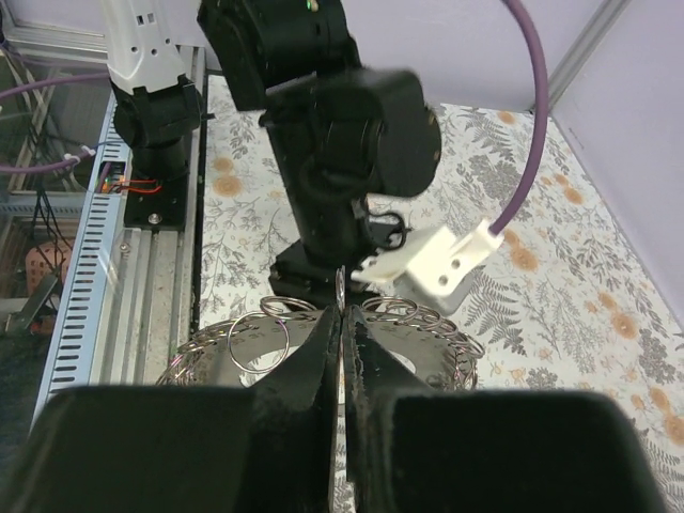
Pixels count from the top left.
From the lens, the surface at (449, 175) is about 0.703 m away.
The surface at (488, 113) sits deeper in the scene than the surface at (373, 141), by 0.619 m.
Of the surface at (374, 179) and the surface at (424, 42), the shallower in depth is the surface at (374, 179).
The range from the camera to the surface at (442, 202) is 0.663 m.
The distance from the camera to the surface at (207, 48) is 0.738 m.
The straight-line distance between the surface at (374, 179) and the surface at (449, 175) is 0.505 m.
